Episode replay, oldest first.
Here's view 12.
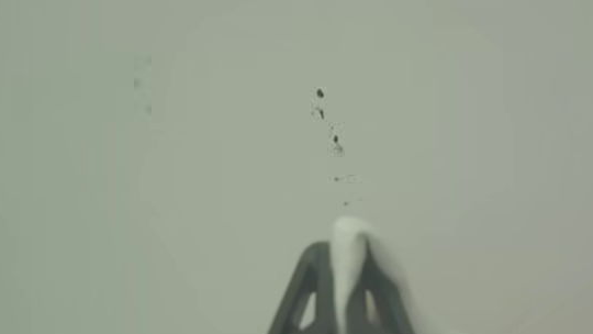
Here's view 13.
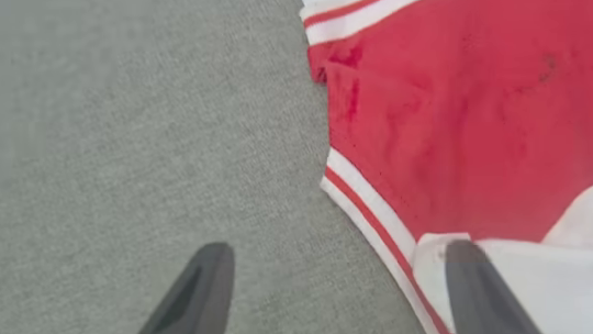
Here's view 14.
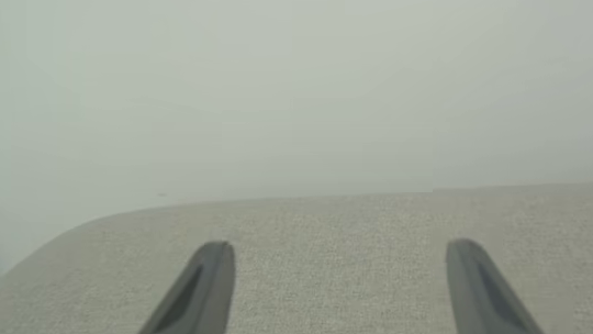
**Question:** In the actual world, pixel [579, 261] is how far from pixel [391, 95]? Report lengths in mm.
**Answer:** 323 mm.

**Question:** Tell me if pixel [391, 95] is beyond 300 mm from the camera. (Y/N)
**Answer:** Y.

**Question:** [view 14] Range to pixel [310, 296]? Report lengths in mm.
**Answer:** 334 mm.

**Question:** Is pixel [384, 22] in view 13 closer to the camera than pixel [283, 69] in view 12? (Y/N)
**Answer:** Y.

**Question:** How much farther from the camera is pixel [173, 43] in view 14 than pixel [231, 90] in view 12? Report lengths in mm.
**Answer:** 203 mm.

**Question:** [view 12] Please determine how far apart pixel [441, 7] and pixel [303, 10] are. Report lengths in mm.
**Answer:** 109 mm.

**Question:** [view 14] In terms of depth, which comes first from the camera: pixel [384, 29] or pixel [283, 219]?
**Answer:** Pixel [283, 219].

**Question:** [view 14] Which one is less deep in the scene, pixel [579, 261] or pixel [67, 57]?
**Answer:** Pixel [579, 261].

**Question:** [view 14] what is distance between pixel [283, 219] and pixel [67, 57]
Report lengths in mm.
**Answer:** 394 mm.

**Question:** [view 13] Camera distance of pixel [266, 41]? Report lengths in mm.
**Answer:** 261 mm.

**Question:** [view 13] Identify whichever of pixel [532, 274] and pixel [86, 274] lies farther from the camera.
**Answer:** Pixel [86, 274].

